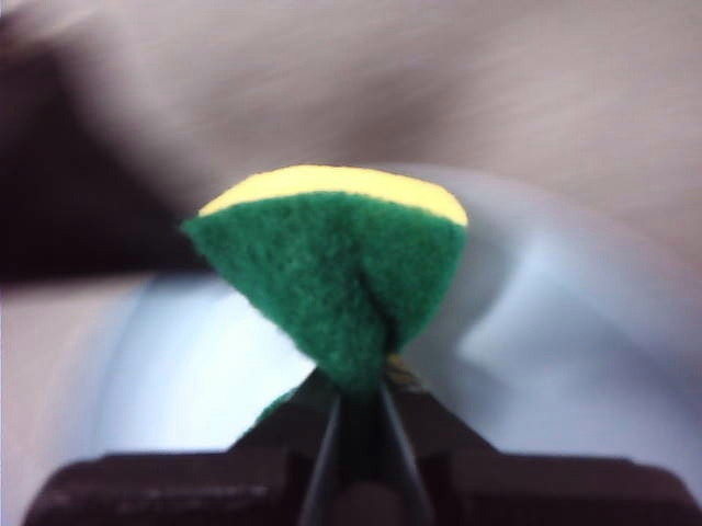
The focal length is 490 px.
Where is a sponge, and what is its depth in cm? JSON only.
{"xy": [344, 254], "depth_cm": 10.3}
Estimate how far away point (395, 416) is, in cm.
9.1
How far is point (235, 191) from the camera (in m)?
0.109
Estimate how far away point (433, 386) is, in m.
0.258
